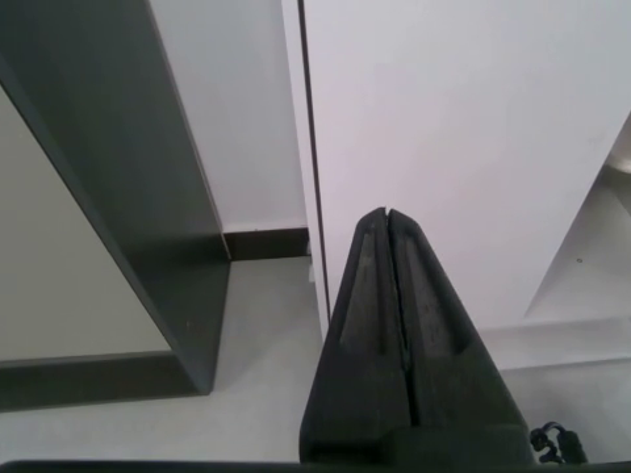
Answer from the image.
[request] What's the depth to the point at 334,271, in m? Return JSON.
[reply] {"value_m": 0.433}
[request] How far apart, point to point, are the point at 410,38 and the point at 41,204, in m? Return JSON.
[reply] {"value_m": 0.306}
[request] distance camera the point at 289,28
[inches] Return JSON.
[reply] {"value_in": 10.2}
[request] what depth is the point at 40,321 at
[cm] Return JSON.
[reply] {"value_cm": 48.8}
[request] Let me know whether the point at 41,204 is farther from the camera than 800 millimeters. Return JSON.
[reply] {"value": false}
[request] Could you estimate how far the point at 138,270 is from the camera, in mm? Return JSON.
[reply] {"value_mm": 448}
